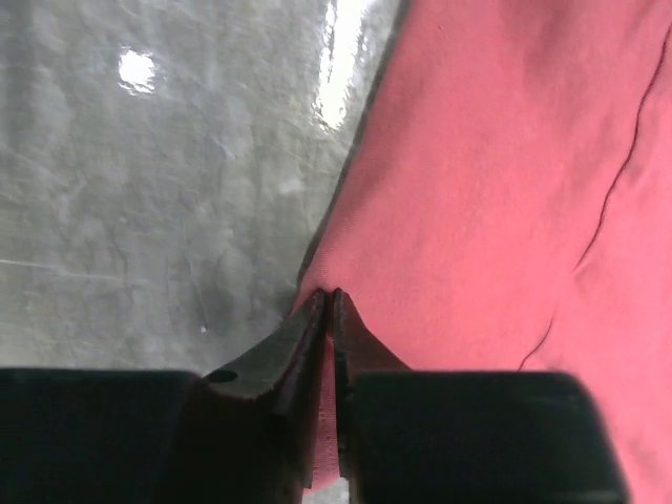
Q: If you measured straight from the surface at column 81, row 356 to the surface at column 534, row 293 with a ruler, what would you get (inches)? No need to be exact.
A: 7
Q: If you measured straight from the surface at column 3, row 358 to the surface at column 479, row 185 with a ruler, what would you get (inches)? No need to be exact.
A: 7
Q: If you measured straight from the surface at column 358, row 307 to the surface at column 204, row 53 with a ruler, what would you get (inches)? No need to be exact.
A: 4
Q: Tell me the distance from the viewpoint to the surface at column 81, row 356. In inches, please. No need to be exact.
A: 6
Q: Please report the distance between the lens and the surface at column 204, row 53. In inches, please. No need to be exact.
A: 5
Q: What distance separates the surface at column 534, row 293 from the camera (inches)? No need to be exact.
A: 7
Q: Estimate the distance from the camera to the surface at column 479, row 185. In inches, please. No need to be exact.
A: 6
